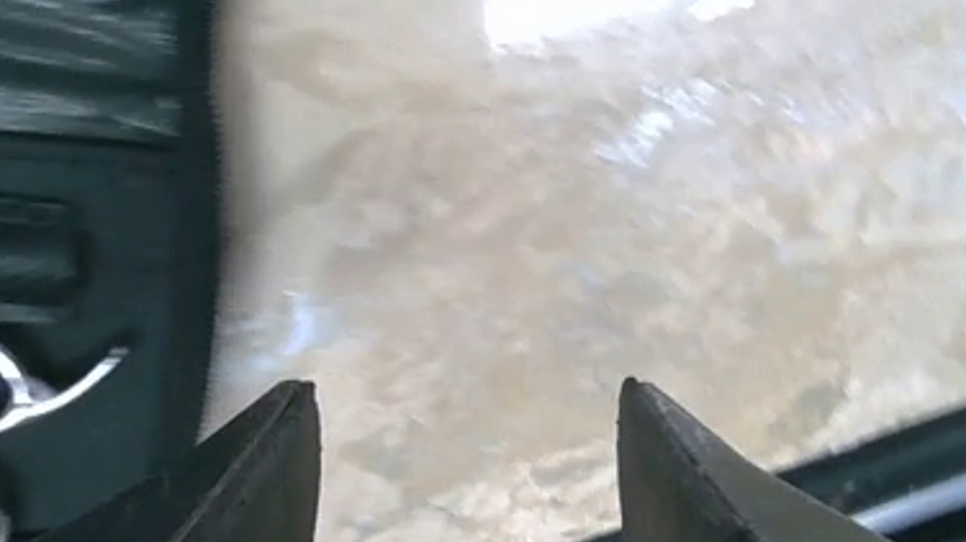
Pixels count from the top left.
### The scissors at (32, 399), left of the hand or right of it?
Left.

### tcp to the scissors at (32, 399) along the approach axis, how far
2.2cm.

